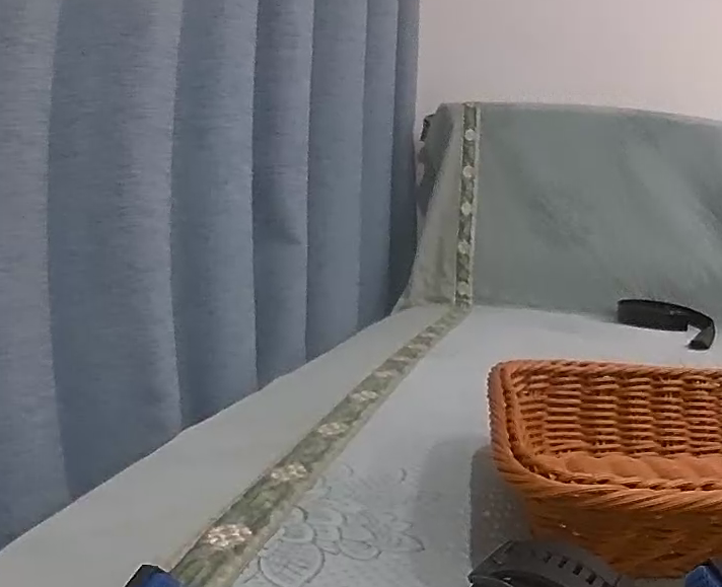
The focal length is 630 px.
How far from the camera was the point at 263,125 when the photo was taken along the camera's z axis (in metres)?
0.807

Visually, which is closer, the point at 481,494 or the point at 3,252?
the point at 481,494

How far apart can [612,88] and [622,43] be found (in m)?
0.122

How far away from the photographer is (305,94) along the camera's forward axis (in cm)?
84.0

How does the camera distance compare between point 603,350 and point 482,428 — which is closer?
point 482,428

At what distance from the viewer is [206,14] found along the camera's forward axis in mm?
653

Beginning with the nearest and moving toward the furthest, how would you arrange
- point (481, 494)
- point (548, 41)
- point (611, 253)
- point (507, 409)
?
point (507, 409)
point (481, 494)
point (611, 253)
point (548, 41)

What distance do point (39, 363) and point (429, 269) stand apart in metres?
0.927

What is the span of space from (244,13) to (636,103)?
999 millimetres

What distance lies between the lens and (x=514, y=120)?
1.280 metres

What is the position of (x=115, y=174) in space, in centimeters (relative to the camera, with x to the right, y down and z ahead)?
(-21.8, -11.0, 52.0)

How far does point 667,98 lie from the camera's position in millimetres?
1292

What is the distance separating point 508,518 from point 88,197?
16.79 inches

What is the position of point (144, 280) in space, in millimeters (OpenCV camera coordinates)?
(-197, -17, 547)

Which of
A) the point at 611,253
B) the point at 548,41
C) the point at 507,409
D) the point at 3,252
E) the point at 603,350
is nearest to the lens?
the point at 507,409

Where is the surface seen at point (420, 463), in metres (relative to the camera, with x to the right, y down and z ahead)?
(0.038, 0.110, 0.391)

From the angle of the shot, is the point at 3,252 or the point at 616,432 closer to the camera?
the point at 616,432

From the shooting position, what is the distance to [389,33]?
1257mm

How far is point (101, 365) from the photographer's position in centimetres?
52.0

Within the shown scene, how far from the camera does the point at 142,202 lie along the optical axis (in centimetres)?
53.8

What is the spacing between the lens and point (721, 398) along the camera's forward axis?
0.360 m

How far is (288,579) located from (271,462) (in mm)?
154

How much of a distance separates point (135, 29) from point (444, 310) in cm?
78.9
